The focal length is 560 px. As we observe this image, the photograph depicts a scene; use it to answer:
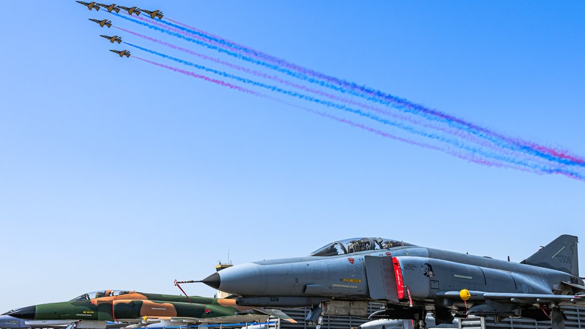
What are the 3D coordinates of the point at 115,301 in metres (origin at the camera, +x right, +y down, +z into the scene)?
(-8.40, 6.57, 27.19)

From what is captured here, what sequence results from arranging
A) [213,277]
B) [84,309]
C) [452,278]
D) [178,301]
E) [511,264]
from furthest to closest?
[178,301], [84,309], [511,264], [452,278], [213,277]

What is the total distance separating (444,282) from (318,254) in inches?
155

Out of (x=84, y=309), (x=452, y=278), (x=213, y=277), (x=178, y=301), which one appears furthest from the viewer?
(x=178, y=301)

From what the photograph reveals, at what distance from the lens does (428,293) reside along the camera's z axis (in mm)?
15996

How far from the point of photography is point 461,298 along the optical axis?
16000 millimetres

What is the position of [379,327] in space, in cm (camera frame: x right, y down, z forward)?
(438, 824, 2802)

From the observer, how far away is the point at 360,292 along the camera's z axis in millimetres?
15396

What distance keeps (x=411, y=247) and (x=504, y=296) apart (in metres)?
3.08

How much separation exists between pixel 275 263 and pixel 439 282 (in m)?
5.17

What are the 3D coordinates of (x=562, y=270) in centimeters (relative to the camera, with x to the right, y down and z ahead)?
(1130, 442, 2281)

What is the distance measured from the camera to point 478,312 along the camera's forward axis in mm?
15750

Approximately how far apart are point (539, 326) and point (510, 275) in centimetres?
1483

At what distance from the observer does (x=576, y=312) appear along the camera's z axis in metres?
30.0

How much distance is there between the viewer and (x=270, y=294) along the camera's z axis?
14.3 m

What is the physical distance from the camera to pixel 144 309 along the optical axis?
27861 millimetres

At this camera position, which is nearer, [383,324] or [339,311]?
[339,311]

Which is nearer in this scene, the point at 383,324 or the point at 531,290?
the point at 531,290

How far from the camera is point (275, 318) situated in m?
36.2

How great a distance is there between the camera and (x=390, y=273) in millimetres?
15853

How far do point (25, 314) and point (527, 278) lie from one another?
839 inches

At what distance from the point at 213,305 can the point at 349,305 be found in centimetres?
1745

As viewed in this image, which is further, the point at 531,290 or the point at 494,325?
the point at 494,325
